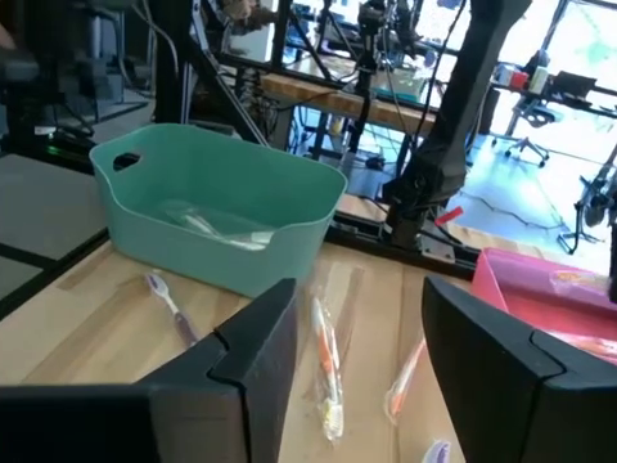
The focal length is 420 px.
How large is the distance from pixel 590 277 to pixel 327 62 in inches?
58.71

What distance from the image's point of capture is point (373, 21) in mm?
1512

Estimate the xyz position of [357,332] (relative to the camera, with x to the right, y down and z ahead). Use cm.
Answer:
(5.6, 11.3, 46.8)

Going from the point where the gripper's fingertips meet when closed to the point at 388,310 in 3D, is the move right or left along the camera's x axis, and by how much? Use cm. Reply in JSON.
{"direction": "right", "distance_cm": 8.4}

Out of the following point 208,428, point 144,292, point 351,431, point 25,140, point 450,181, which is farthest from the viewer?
point 25,140

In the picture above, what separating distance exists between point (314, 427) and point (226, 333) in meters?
0.320

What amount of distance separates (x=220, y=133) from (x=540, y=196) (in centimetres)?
383.7

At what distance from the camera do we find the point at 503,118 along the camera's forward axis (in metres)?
4.411

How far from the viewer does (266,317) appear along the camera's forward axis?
0.268 ft

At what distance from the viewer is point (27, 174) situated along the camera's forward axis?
2.337 meters

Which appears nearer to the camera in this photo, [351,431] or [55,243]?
[351,431]

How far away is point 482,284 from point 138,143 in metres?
0.479

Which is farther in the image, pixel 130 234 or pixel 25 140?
pixel 25 140

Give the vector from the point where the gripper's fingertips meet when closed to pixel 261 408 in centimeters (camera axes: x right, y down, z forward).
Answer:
(-2.4, 1.2, -3.9)

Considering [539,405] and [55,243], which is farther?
[55,243]

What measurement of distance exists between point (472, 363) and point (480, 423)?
0.011 m

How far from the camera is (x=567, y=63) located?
3.593 meters

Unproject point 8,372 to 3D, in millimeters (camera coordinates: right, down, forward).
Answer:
(-245, 115, 352)

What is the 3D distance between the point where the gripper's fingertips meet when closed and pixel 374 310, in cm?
41.2

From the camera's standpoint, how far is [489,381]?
7.1 centimetres

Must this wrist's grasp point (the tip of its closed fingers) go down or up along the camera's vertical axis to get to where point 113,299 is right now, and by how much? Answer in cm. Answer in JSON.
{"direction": "down", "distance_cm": 5.3}

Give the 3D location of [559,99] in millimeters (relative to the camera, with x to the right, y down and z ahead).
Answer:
(2176, -1139, 3468)

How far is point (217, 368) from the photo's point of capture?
0.207 feet

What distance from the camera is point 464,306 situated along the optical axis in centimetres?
8.5

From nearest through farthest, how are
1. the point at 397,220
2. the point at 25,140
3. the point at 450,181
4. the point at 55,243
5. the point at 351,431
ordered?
1. the point at 351,431
2. the point at 450,181
3. the point at 397,220
4. the point at 25,140
5. the point at 55,243

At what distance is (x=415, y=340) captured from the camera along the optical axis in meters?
0.473

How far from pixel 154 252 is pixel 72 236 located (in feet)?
5.558
